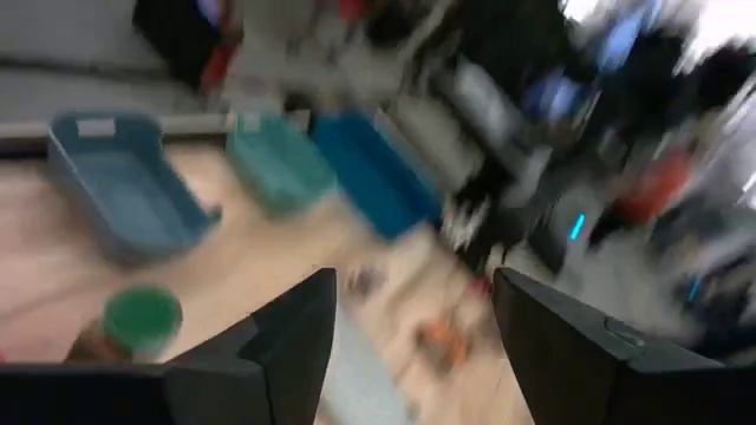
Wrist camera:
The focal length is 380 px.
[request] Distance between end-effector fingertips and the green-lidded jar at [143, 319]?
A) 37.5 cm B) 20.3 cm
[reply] B)
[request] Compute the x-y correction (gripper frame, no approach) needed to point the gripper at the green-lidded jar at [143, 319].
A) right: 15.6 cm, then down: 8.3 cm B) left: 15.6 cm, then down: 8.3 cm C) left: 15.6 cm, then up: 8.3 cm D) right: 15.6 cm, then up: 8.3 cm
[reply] B)
